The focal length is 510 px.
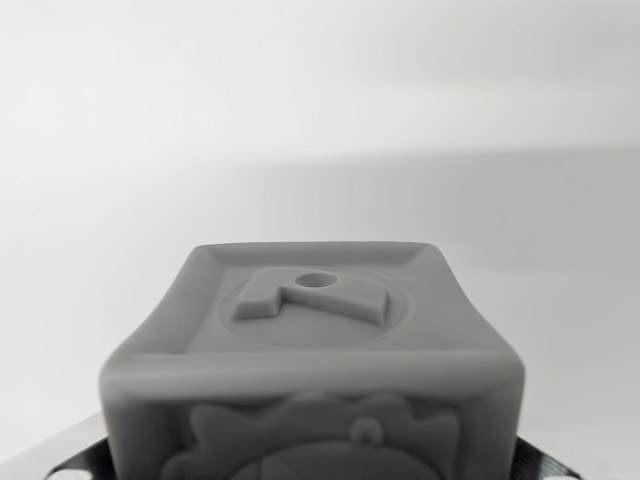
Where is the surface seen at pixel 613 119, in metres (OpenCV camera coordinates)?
(0.125, -0.053, 0.223)

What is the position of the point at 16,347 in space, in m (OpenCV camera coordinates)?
(-0.155, 0.053, 0.254)

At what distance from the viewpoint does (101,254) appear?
0.790 feet

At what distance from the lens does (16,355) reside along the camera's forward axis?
0.838 feet

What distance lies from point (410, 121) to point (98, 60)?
5.36 inches

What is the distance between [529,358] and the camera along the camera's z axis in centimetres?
25.5

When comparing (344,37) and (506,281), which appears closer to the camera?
(344,37)

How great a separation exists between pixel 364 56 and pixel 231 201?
0.285 ft

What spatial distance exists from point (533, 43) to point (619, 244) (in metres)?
0.10

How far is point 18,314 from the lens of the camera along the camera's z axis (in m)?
0.25

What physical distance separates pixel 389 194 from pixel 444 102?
46 millimetres

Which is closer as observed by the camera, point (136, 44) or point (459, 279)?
point (136, 44)

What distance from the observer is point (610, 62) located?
216mm

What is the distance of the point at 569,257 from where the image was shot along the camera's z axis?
24.0cm

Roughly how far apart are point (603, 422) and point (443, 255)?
4.98 inches

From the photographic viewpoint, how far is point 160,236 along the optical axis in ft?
0.78

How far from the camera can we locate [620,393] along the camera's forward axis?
260 millimetres

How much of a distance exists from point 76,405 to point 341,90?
207 mm

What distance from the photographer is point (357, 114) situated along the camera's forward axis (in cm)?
22.3

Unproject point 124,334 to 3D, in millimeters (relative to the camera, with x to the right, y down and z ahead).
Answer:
(-100, 46, 252)
